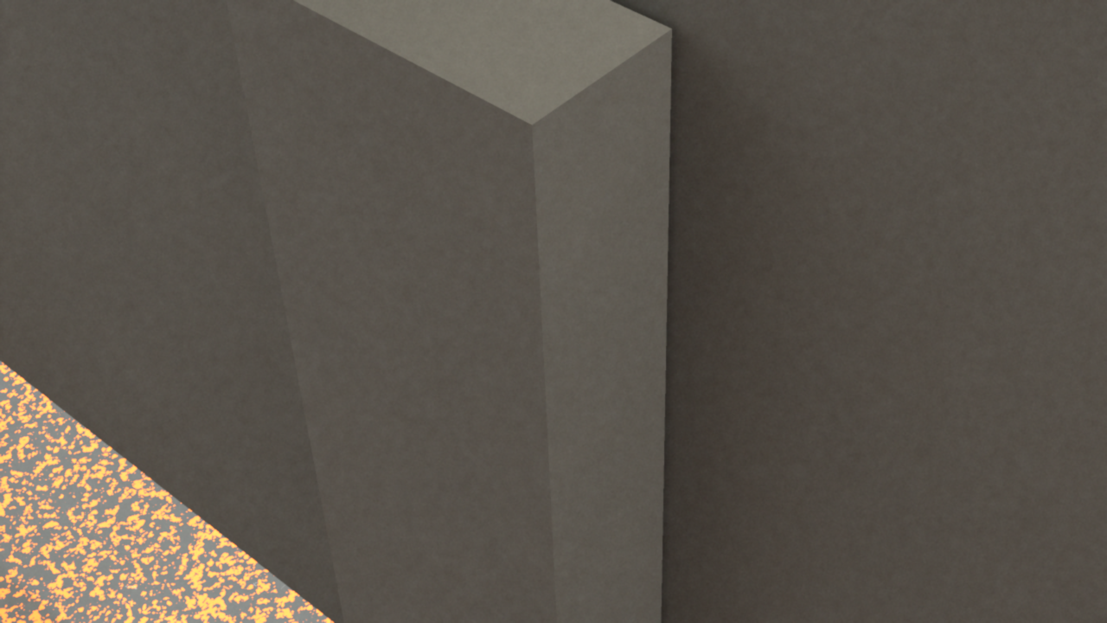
Query: how far away is point column 828, row 291 from the camera in this shot
Result: 215mm.
Query: how far away is point column 57, row 413 from the camera in this shot
Result: 554mm.
Query: how far away is point column 1071, row 2 from the camera in this shot
Result: 167mm.
